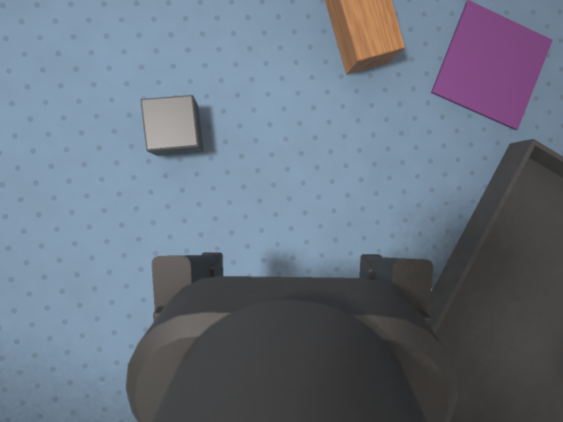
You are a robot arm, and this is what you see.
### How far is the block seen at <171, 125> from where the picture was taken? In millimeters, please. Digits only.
235

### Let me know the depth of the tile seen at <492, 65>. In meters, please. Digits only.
0.28

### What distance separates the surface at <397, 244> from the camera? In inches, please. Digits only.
11

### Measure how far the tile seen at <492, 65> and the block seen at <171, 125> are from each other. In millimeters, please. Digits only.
232

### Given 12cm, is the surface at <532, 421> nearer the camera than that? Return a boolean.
False

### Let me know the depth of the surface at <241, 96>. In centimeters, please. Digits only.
27

